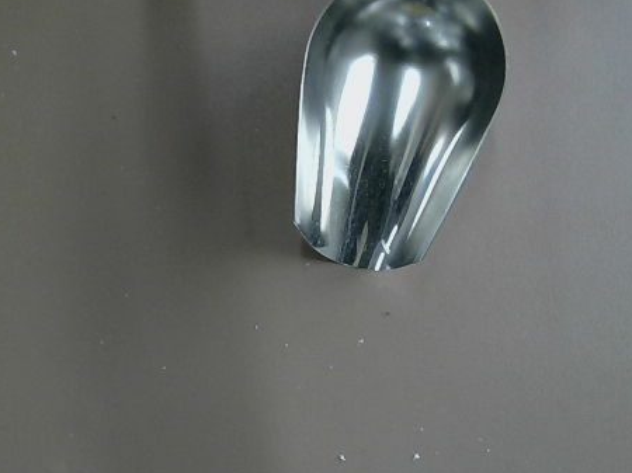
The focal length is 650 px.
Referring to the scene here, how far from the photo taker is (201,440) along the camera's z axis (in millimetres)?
339

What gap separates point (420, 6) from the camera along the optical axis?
313 mm

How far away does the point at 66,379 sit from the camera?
34.2 cm

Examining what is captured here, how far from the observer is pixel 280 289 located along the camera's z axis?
13.50 inches

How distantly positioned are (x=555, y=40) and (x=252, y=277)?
0.20 metres

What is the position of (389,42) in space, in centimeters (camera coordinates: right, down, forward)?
(3.6, -9.3, 31.7)

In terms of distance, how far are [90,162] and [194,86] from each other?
0.07 m

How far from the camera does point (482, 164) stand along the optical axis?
13.59 inches

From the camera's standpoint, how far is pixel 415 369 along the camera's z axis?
0.34 metres

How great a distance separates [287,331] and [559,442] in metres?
0.15

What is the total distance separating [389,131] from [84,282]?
0.583 ft

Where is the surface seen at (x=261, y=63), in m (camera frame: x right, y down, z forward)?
(-0.029, -0.092, 0.351)

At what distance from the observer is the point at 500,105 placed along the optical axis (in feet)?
1.14

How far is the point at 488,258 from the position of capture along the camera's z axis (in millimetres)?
342

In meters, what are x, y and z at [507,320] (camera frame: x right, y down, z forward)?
(0.101, 0.044, 0.340)

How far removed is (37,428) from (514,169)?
28.7cm

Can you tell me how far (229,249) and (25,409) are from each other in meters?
0.14

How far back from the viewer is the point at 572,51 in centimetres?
34.7
